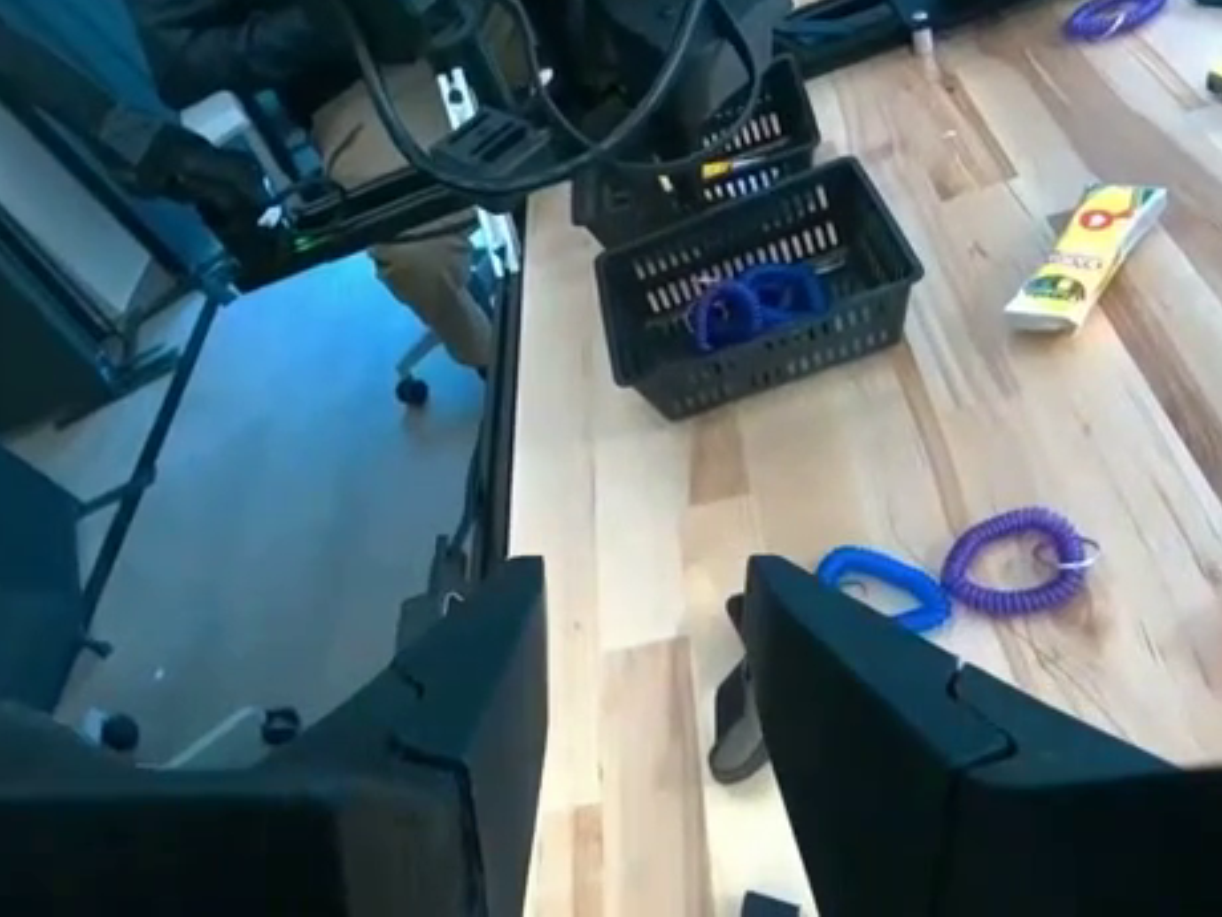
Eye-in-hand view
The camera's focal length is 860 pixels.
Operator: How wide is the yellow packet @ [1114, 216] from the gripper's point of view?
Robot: 3.2 cm
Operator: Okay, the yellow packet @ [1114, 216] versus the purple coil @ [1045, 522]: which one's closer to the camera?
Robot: the purple coil
